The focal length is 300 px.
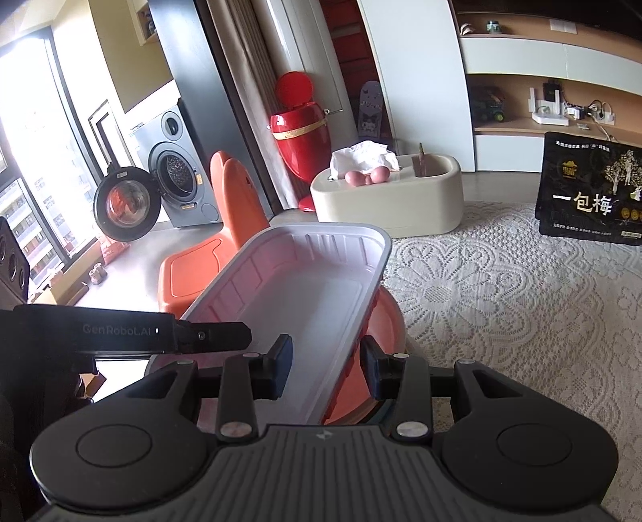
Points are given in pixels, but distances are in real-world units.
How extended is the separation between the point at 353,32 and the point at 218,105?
0.871m

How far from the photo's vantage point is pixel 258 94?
1.247 metres

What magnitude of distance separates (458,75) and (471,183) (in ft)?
1.893

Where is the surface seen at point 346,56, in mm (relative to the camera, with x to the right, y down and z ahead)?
(120, -1234, 1414)

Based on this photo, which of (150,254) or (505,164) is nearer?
(505,164)

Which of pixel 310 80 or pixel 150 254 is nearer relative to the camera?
pixel 310 80

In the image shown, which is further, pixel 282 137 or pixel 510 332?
pixel 282 137

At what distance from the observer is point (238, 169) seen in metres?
0.630

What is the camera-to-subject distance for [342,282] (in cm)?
21.1

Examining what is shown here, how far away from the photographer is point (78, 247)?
6.469 ft

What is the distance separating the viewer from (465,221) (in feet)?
1.535

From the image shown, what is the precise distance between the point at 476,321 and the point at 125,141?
2.372m

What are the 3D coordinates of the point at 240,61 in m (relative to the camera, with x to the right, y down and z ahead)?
(-0.409, -1.002, 1.141)

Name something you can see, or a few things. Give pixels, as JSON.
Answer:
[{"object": "pink bowl", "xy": [385, 321]}]

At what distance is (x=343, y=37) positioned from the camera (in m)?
1.338

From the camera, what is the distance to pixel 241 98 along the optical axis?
127.4 centimetres

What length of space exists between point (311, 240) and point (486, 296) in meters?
0.251

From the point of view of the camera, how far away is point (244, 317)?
7.91 inches
